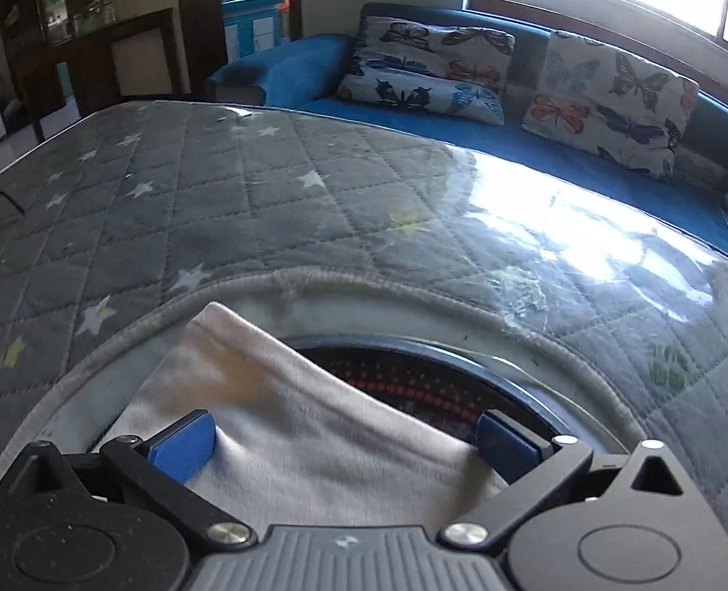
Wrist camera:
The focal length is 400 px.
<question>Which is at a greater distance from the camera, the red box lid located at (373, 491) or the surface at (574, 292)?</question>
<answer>not in the image</answer>
